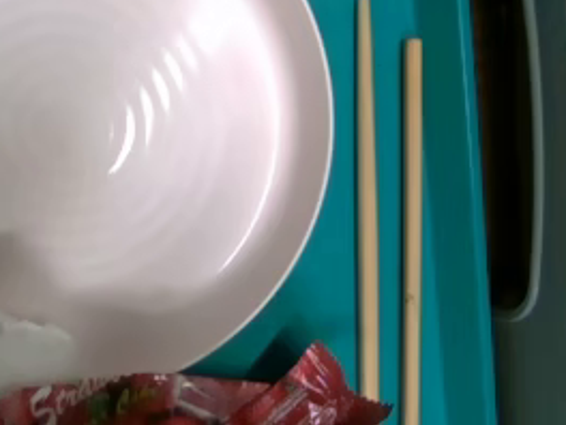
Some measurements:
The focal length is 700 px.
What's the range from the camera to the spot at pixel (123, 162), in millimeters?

Close to 248 mm.

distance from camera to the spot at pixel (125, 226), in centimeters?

Its depth is about 25.0 cm.

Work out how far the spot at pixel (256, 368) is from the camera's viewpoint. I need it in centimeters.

It's roughly 27.2 cm from the lens.

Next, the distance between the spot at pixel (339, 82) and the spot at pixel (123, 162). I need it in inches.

Roughly 3.4 in.

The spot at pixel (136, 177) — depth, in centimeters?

It's about 24.9 cm away.

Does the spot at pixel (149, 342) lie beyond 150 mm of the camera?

yes

